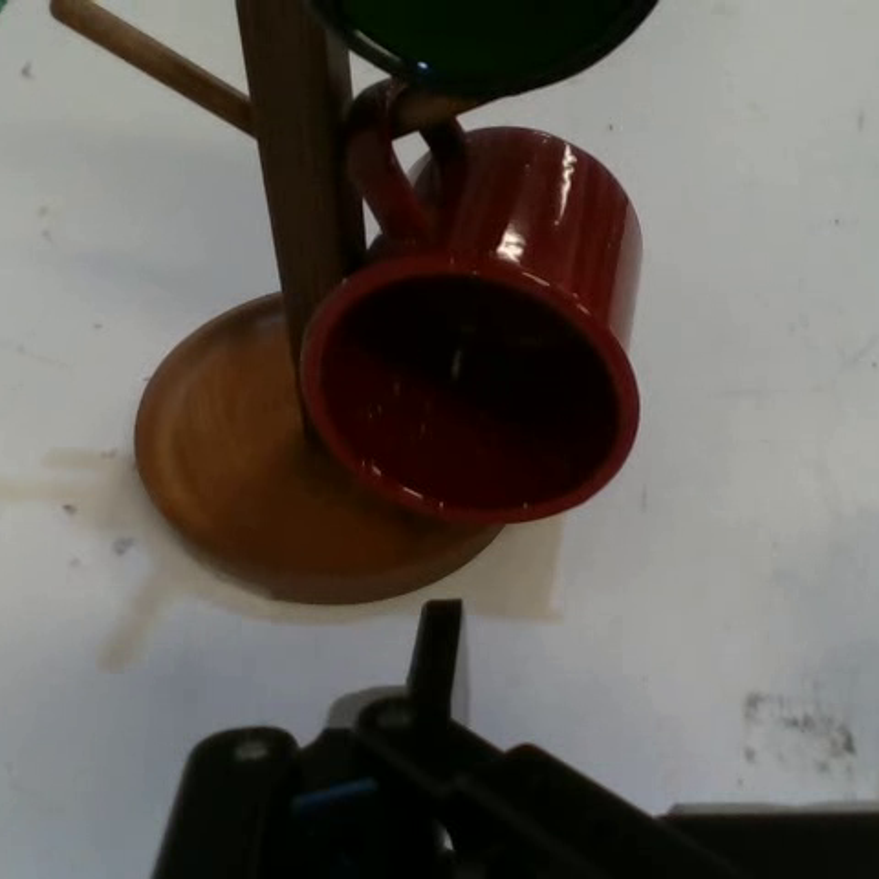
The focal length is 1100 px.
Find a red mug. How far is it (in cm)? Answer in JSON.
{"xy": [471, 379], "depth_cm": 38.9}
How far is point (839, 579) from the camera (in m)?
0.387
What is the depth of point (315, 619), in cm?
37.3
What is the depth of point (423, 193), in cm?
33.0
